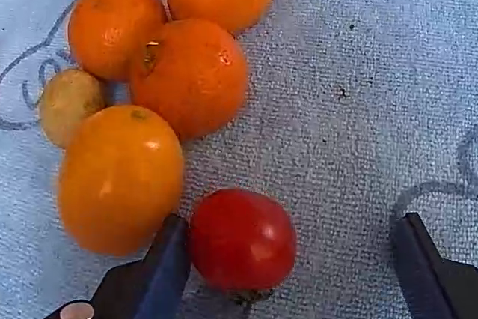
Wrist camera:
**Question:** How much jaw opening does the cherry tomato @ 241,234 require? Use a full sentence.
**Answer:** A grasp on the cherry tomato @ 241,234 requires a jaw opening of about 2.7 centimetres.

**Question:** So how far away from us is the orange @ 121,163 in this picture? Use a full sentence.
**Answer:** Along the camera's viewing axis, the orange @ 121,163 is 11.1 centimetres out.

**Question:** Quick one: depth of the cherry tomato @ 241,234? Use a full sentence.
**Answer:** The picture puts the cherry tomato @ 241,234 at a depth of 10.7 centimetres.

